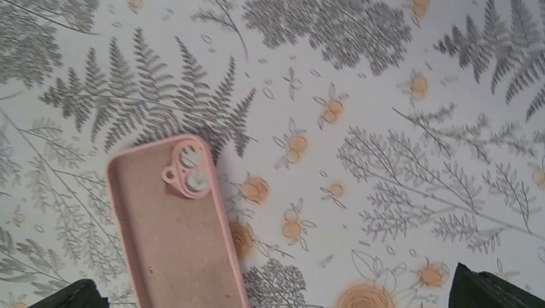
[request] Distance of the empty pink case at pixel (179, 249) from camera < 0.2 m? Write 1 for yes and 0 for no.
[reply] 0
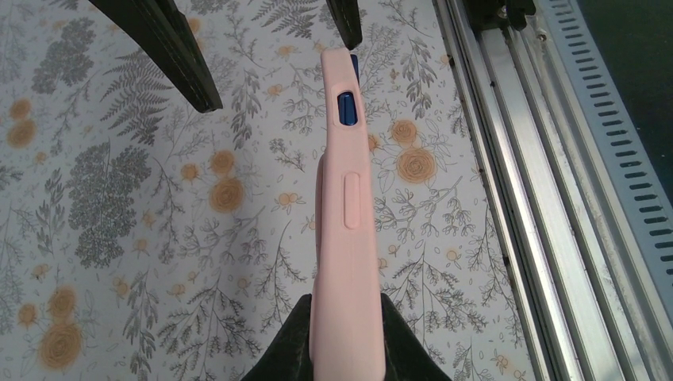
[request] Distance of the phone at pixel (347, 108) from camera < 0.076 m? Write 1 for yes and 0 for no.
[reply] 0
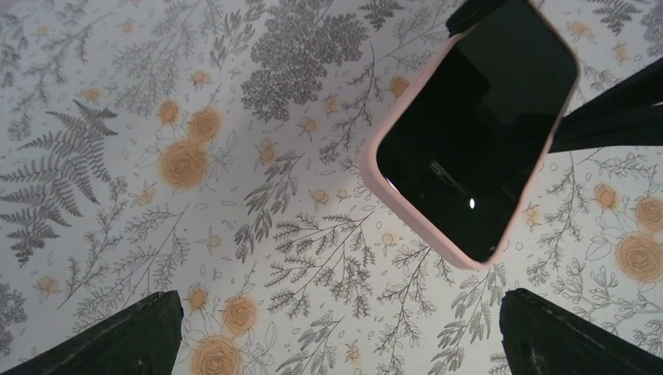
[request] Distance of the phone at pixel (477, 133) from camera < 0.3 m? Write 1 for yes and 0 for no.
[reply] 1
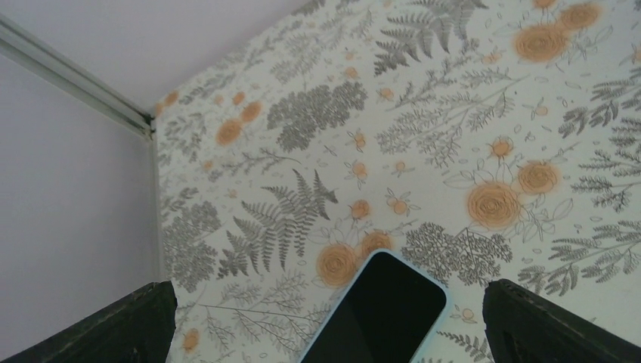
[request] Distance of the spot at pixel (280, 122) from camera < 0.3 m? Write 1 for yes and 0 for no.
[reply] 0
